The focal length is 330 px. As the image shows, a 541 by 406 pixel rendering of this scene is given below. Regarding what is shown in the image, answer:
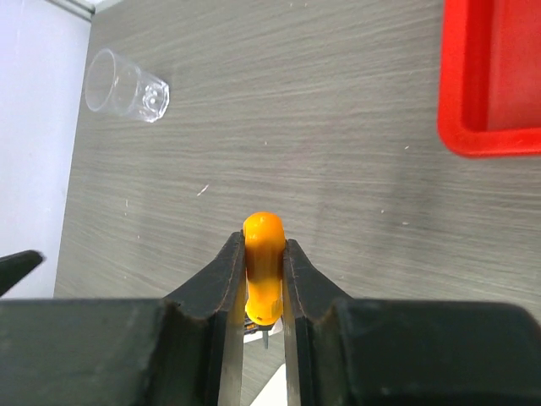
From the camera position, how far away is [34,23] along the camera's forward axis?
0.65m

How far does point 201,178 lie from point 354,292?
0.24 metres

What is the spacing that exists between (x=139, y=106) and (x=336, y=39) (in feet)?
0.94

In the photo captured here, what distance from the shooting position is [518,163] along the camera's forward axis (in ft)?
0.76

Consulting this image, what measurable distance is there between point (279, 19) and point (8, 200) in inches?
25.26

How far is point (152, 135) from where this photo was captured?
0.51 meters

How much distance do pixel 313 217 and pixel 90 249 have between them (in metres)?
0.47

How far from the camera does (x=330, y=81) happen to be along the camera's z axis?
1.077 feet

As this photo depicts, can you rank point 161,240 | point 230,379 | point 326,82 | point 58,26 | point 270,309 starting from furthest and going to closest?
point 58,26 → point 161,240 → point 326,82 → point 270,309 → point 230,379

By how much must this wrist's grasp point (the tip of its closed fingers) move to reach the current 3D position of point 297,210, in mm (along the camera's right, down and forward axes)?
(29, -10, 192)

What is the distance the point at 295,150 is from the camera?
0.35m

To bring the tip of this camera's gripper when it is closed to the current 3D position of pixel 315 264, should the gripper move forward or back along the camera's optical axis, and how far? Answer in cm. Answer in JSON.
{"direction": "forward", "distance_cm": 17.4}

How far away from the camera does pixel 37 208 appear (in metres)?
0.70

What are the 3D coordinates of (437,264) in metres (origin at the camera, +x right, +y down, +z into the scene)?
(0.130, 0.048, 0.258)

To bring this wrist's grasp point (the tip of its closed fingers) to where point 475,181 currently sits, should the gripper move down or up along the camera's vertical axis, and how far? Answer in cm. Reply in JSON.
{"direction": "up", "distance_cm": 3.4}

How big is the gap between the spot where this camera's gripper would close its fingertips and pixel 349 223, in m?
0.17

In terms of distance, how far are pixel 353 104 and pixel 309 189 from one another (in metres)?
0.09

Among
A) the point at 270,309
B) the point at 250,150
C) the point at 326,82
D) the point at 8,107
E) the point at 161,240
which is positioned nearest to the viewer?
the point at 270,309

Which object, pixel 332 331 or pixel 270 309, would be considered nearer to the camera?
pixel 332 331

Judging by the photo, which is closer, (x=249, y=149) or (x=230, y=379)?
(x=230, y=379)

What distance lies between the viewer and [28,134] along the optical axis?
66.9 centimetres

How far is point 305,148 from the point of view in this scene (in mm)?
340

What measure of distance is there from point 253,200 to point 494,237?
231 mm

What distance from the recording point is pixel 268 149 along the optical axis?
36.9 centimetres

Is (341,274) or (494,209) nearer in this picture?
(494,209)

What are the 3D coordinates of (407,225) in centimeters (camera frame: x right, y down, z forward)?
(11.3, 1.9, 27.4)

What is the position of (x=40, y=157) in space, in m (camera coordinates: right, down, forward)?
(-0.486, -0.095, 0.690)
